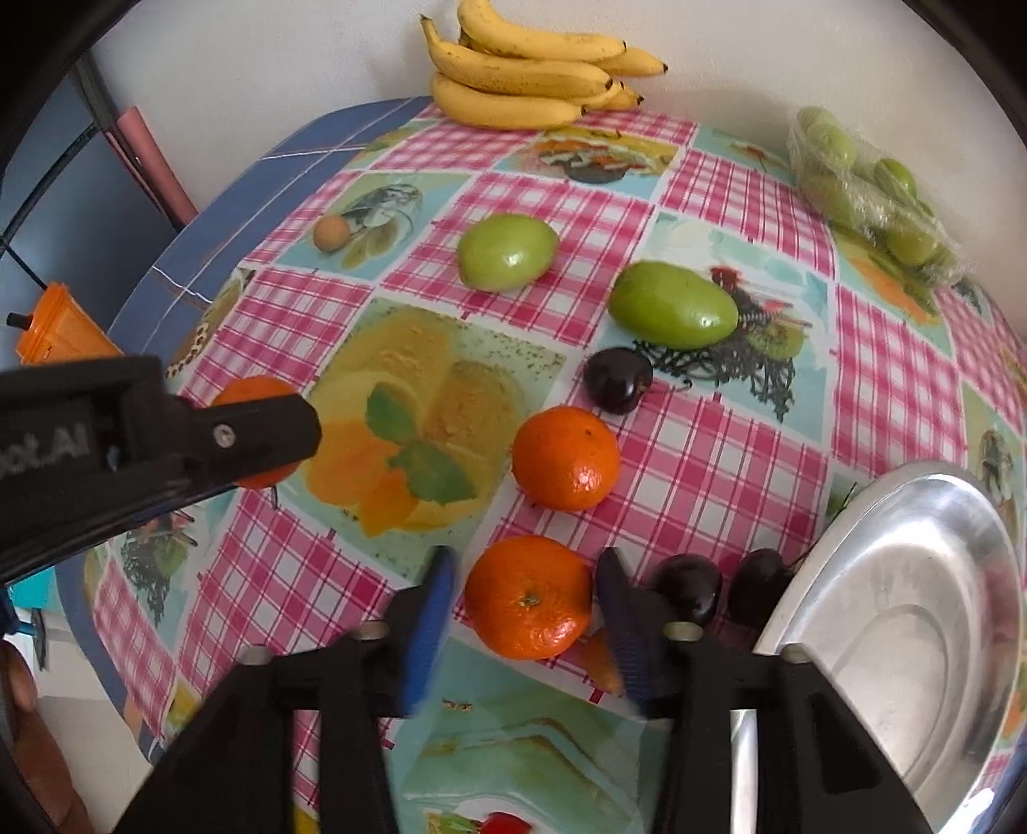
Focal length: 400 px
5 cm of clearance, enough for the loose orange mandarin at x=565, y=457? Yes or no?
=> yes
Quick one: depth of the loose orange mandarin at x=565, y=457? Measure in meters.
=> 0.123 m
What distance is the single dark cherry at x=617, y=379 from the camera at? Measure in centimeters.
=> 14.2 cm
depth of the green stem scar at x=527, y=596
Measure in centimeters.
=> 10.5 cm
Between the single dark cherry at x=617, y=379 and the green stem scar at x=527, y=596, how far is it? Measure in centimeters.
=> 8.4 cm
